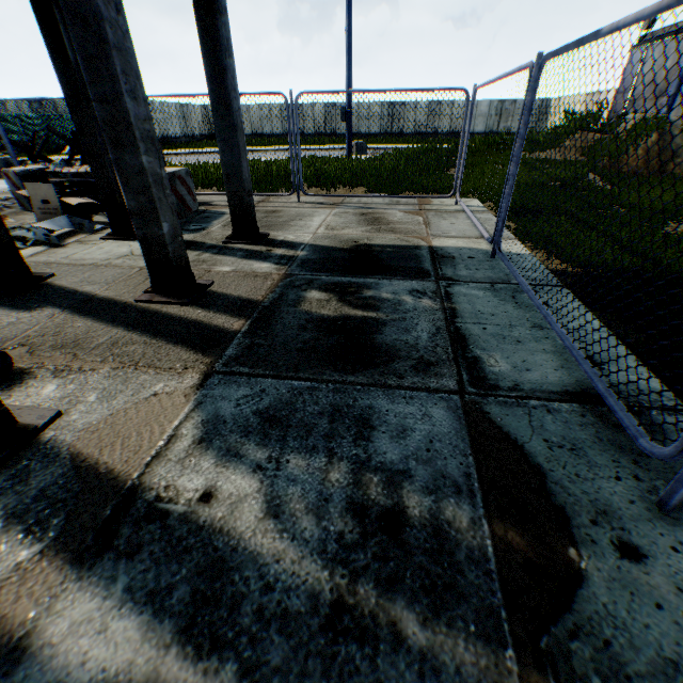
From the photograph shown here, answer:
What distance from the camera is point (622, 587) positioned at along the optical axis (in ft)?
4.61

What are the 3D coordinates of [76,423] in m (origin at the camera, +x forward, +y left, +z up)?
(2.21, 1.72, -0.53)

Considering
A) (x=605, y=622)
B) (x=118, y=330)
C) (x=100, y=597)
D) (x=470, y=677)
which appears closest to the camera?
(x=470, y=677)

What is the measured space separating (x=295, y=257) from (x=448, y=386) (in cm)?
320

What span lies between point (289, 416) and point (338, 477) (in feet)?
1.85

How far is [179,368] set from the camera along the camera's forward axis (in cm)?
270

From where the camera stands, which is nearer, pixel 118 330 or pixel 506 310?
pixel 118 330

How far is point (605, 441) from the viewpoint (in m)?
2.04

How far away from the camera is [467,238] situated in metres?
5.61

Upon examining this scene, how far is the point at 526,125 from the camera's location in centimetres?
385

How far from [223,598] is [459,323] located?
2.74 m

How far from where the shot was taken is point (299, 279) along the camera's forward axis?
422cm

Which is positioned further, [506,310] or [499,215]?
[499,215]

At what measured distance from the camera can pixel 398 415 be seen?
2.24 m

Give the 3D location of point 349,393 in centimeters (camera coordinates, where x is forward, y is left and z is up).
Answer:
(243, -6, -37)

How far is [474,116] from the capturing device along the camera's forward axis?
35344mm

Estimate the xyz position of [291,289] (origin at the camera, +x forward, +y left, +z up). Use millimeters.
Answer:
(3953, 574, 599)

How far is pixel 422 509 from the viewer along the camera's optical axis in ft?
5.57

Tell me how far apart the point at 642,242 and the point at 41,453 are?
7474 mm

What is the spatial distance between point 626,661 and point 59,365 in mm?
3745

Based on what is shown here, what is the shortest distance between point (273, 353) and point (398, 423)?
122 cm

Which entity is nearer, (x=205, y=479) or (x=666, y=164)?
(x=205, y=479)

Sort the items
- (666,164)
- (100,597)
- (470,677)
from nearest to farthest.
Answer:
1. (470,677)
2. (100,597)
3. (666,164)
